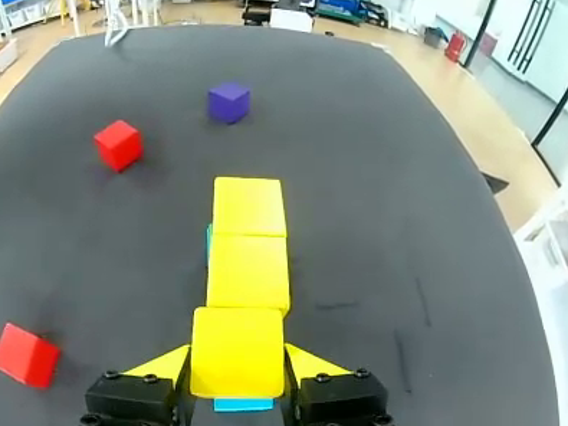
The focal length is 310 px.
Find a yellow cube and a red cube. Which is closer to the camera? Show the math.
Yellow cube: at (236, 343), depth ≈ 9.2 cm
Red cube: at (26, 357), depth ≈ 13.1 cm
Depths: 9.2 < 13.1
Answer: yellow cube
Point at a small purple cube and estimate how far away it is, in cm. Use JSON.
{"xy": [230, 98], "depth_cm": 27.5}
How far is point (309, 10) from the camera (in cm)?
262.5
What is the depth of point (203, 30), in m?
0.446
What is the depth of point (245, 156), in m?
0.269
